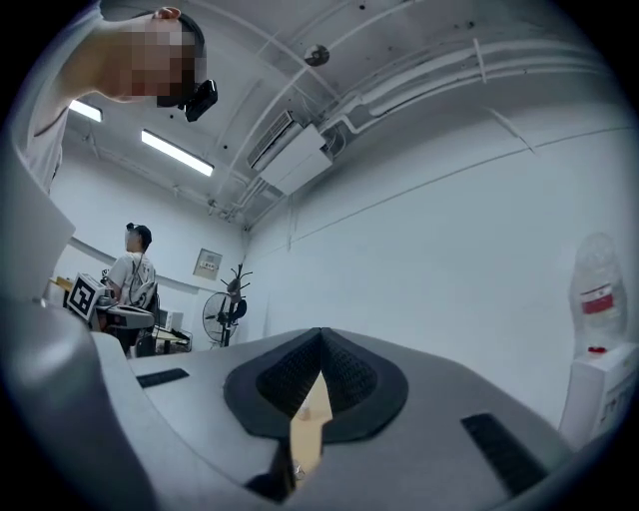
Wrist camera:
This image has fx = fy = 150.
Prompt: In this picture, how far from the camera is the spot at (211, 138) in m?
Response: About 1.73 m.

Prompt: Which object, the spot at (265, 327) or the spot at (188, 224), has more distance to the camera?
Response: The spot at (188, 224).

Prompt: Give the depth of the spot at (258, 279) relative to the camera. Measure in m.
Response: About 2.39 m.

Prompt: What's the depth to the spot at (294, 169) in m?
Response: About 1.76 m.

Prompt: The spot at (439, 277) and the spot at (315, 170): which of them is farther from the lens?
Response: The spot at (315, 170).

